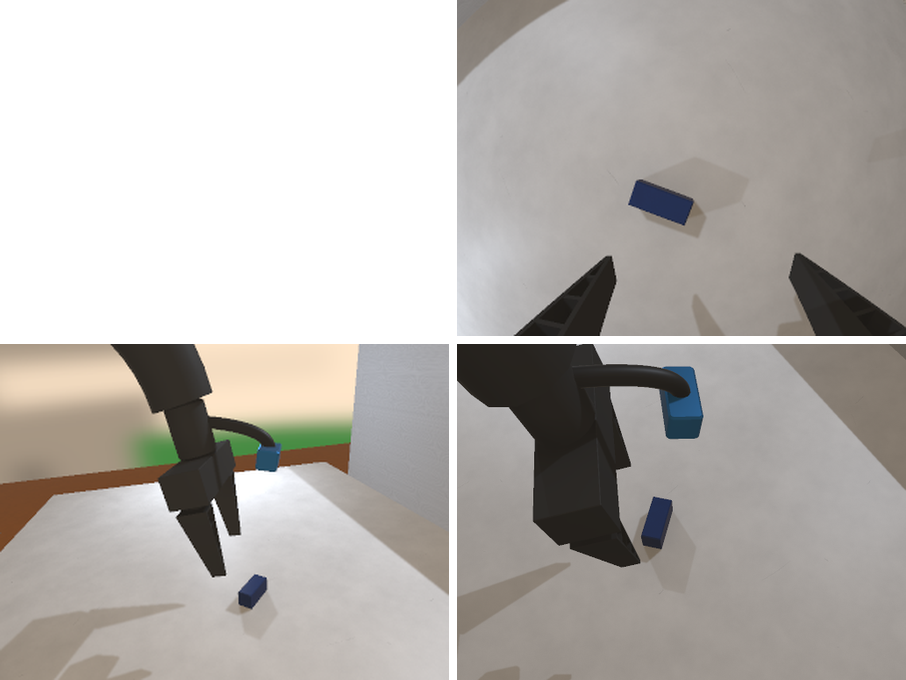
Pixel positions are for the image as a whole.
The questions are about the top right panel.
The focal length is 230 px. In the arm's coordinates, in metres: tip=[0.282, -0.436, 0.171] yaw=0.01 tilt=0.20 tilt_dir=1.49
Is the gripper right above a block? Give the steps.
Block: pixel (661, 201)
Where the gripper would land: (695, 226)
Gap right in the picture ≈ -0.030 m
Gap up in the picture ≈ 0.028 m
Picture right, in the arm's axes = (cos(yaw), sin(yaw)) = (cos(0.01), sin(0.01)) = (1.000, 0.010)
Picture up, in the arm's axes = (-sin(yaw), cos(yaw)) = (-0.010, 1.000)
Move = gap right * picture right + gap up * picture up = -0.030 * (1.000, 0.010) + 0.028 * (-0.010, 1.000) = (-0.030, 0.028) m
New position = tip + move = (0.282, -0.436) + (-0.030, 0.028) = (0.252, -0.408) m
Distance to move = sqrt((-0.030)^2 + 0.028^2) = 0.041 m
Lined up (within 0.02 m)? 0.041 >= 0.02, so no
